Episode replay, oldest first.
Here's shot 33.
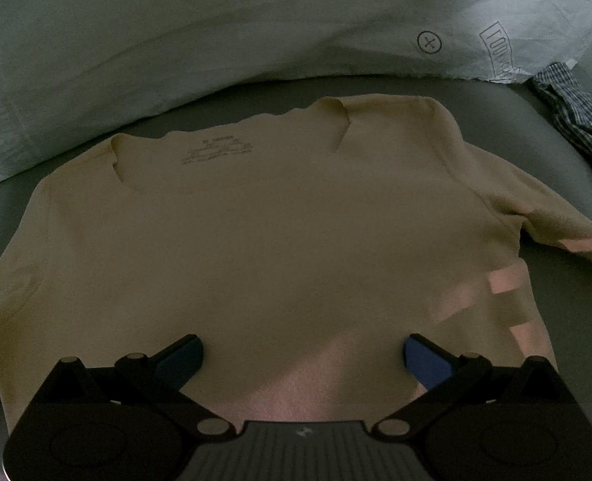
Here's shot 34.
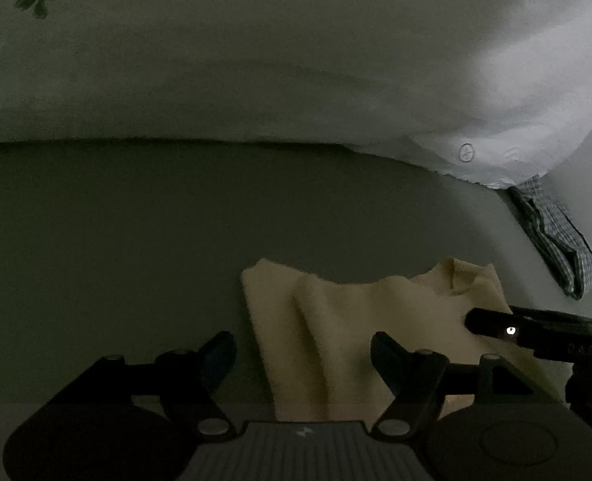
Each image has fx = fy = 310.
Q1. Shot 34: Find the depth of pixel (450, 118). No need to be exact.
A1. 305 mm

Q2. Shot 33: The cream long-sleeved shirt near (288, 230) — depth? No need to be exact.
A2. 182 mm

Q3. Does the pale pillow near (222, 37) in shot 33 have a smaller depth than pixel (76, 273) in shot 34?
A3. no

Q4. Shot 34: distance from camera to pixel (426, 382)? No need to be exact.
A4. 78 mm

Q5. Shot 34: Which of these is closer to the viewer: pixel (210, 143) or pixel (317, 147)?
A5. pixel (210, 143)

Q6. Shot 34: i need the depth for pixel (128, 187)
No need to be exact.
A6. 209 mm

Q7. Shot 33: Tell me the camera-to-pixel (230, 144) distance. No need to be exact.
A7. 227 mm

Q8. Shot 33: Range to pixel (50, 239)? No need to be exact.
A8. 184 mm

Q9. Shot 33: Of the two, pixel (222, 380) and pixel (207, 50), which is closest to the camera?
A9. pixel (222, 380)

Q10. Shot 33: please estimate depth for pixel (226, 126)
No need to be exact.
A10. 240 mm

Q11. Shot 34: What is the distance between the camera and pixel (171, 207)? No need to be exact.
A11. 212 mm

